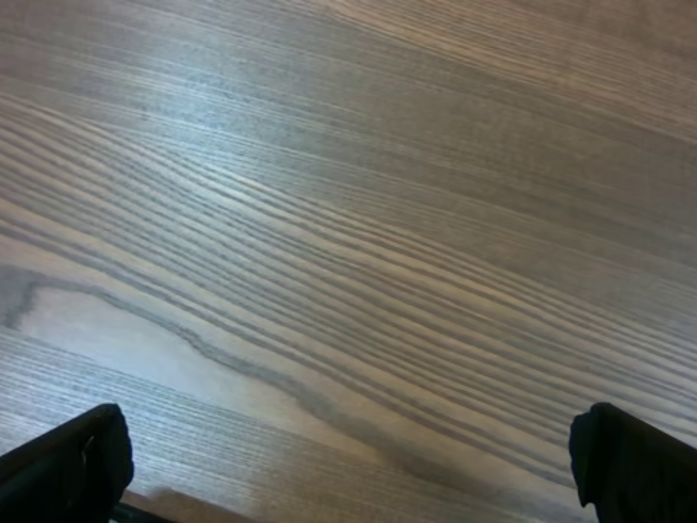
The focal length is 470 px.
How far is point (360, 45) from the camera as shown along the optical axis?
31.9 cm

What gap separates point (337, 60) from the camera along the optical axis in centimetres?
31.9

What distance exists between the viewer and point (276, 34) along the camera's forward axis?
32.2 cm

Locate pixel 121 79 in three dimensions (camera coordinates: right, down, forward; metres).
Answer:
(-0.156, -0.126, 0.327)

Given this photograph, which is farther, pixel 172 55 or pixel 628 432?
pixel 172 55

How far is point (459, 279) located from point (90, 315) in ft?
0.825

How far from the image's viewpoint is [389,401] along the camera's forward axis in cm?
31.2

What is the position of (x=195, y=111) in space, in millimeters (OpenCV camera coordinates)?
(-104, -102, 323)

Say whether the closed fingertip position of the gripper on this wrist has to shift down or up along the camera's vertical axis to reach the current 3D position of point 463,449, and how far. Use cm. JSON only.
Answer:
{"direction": "down", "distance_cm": 9.0}

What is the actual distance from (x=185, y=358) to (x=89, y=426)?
248mm

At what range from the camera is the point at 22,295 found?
32.7 centimetres

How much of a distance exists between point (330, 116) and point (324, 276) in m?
0.108

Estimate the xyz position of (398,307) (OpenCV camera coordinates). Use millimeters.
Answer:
(33, 30, 313)

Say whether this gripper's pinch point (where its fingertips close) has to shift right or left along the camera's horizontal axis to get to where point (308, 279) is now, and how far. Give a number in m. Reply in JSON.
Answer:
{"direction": "left", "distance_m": 0.028}

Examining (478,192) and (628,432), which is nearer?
(628,432)

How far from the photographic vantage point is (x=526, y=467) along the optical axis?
11.99 inches

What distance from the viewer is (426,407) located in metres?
0.310

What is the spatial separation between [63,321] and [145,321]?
0.058 metres

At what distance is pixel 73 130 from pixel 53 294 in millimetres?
114

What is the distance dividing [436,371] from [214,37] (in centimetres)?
27.2

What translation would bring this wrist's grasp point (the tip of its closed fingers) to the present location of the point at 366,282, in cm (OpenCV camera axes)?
(1.1, -2.0, 22.0)

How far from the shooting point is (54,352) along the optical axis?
325 millimetres

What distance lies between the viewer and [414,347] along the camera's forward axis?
0.312 metres

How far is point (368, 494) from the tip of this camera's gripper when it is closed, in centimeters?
24.7
